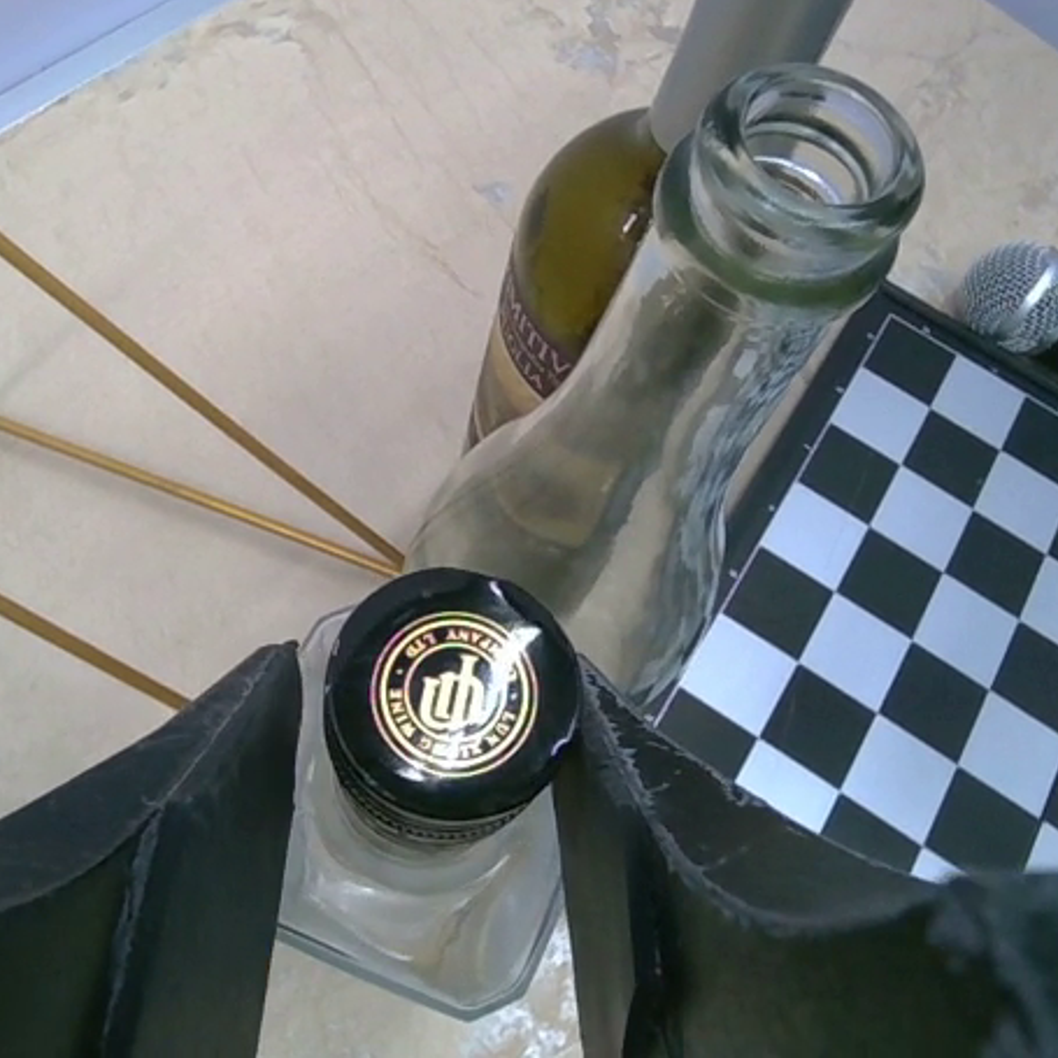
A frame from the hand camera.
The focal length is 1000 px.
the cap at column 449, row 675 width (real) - 1.1 inches
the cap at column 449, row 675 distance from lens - 4.5 inches
